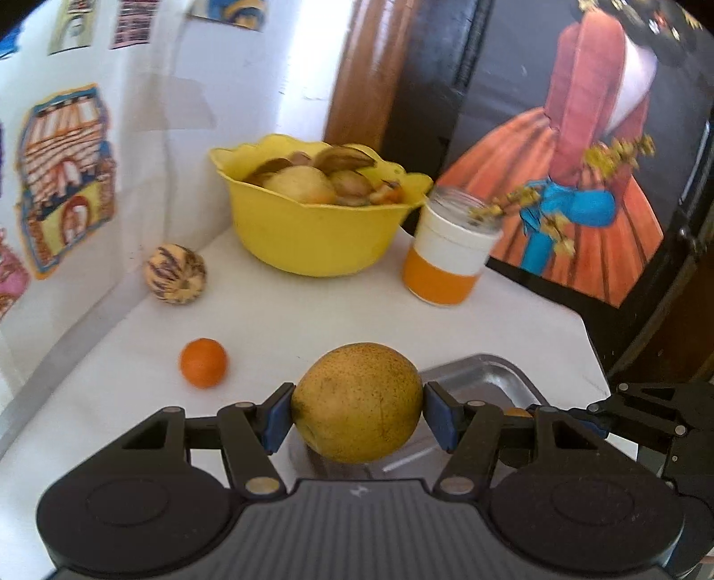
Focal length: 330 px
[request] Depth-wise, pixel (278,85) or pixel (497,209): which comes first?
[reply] pixel (497,209)
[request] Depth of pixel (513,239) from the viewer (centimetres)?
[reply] 65.7 cm
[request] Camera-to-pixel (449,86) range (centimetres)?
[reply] 49.2 cm
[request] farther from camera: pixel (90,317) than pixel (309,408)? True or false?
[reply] true
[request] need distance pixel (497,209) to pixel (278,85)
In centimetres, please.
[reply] 31.0 cm
